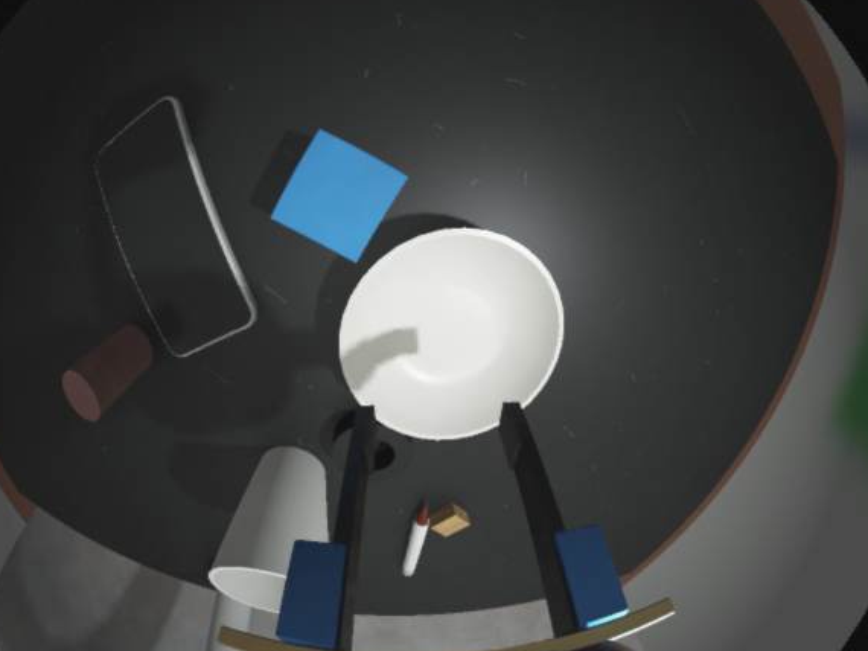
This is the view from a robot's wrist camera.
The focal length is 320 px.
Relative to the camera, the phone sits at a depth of 14.4 centimeters.
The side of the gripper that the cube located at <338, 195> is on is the left.
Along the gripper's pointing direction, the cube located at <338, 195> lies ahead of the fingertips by 3.3 centimeters.
